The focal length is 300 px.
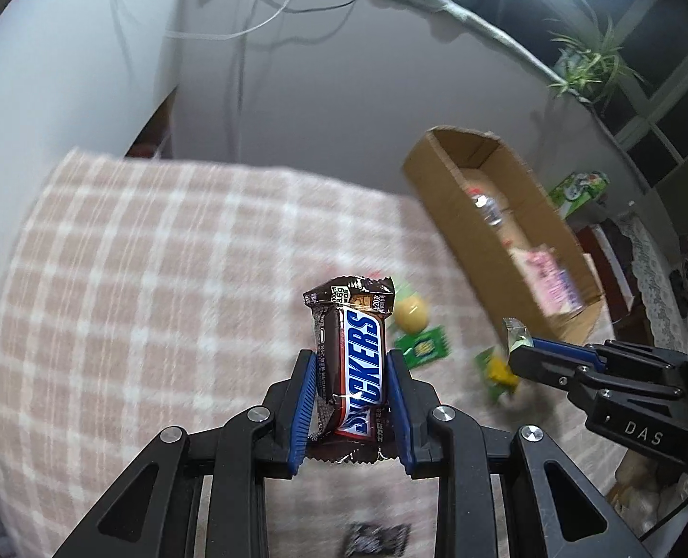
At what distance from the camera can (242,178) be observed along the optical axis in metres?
0.23

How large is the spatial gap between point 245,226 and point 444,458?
202 millimetres

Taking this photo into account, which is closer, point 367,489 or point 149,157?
point 367,489

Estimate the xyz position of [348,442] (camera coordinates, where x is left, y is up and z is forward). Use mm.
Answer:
(-2, -65, 105)

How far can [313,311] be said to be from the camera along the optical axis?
0.13 metres

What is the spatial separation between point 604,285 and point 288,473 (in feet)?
3.20

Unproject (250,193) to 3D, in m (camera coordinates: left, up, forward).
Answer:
(0.078, 0.071, 0.229)

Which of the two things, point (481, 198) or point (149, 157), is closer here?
point (481, 198)

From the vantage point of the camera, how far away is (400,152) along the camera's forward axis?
682mm

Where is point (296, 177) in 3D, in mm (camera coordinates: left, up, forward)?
(43, 93, 255)

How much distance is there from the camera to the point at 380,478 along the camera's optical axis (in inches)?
6.43

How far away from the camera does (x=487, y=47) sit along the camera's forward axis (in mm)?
406

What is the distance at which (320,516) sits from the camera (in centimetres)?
13.9

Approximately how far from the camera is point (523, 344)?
0.17 meters

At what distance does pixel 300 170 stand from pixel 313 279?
591mm

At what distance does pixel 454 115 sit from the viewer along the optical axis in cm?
57.4

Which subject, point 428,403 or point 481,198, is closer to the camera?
point 428,403

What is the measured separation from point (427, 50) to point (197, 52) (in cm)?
45.9

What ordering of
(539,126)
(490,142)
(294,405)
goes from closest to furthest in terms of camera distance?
(294,405) → (490,142) → (539,126)

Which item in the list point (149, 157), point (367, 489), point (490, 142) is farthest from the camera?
point (149, 157)

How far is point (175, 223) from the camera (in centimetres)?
19.6

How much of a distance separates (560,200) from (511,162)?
642 mm

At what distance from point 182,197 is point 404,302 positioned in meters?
0.20
